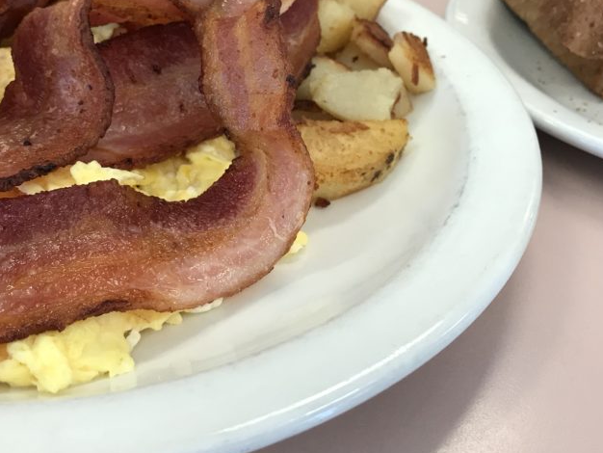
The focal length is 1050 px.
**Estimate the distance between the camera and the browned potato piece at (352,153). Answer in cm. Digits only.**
34.4

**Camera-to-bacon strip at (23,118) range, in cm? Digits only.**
31.5

